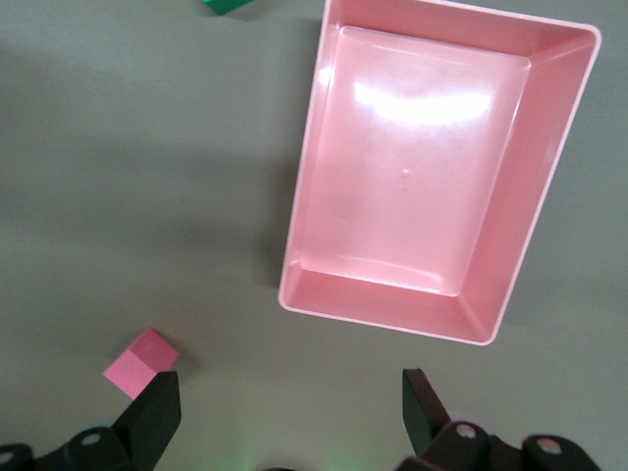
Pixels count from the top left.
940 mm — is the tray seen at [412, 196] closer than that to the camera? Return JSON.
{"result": true}

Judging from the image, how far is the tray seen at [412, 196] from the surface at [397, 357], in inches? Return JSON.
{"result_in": 9.2}

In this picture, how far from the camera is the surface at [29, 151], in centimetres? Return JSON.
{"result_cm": 48.6}

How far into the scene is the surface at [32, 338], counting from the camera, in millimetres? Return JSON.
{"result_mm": 572}

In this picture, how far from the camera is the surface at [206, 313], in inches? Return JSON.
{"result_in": 21.3}

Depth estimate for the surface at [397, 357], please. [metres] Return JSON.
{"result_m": 0.542}

